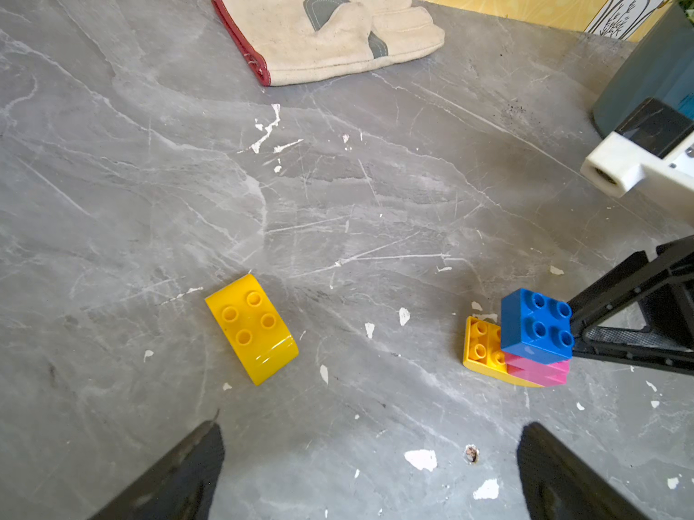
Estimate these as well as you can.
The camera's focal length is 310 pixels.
If you crop this photo from the top edge downward, is the beige glove the last of the two to be cut away, compared with the yellow oblong lego brick at [240, 305]?

No

Which way, left or right, is the correct direction to pan the camera to centre the yellow oblong lego brick at [240, 305]?

Left

Before grasping, the arm should get the blue brick at [535, 316] into the image centre. Should the camera yaw right or left?

Right

Scanning this photo from top to bottom, which do you reach first, the yellow oblong lego brick at [240, 305] or the beige glove?

The beige glove

If the camera focused exactly on the blue brick at [535, 316], would the beige glove be blurred because it lies behind the focus or in front of the focus?

Behind the focus

Is the sign of range_to(the beige glove) minus range_to(the yellow oblong lego brick at [240, 305]) negative or positive?

Positive

